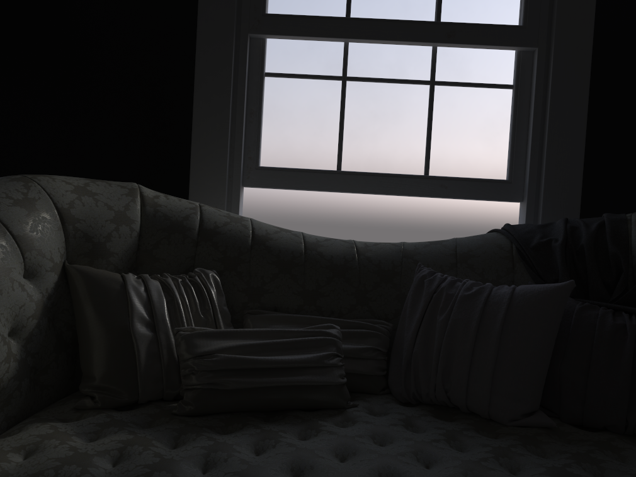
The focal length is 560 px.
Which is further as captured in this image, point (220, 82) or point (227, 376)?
point (220, 82)

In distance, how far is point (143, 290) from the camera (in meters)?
1.78

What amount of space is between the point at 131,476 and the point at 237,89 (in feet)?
6.28

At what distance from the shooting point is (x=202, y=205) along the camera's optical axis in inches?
88.7

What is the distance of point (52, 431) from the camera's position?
4.57 feet

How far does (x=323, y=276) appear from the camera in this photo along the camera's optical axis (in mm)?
2104

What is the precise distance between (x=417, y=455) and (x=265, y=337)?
58 centimetres

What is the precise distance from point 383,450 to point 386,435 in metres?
0.13

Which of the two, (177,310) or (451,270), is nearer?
(177,310)

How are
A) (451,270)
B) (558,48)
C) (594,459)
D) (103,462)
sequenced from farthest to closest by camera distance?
(558,48) → (451,270) → (594,459) → (103,462)

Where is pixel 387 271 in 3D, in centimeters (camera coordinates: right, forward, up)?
(27, 213, -13)

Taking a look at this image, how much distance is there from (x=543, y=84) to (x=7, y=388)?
248 cm

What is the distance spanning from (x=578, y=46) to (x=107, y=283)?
229 cm

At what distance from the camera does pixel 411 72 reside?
8.95ft

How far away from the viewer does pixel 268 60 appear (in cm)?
275

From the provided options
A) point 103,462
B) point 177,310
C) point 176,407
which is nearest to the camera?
point 103,462

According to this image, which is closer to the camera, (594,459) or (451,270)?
(594,459)

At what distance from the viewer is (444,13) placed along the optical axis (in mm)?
2665

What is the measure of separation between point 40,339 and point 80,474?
562mm

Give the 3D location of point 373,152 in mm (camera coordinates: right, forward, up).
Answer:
(273, 2740, 419)

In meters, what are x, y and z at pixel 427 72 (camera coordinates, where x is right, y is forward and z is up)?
(0.53, 2.73, 0.81)

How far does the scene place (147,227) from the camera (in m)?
2.04

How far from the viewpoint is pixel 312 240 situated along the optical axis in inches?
87.6
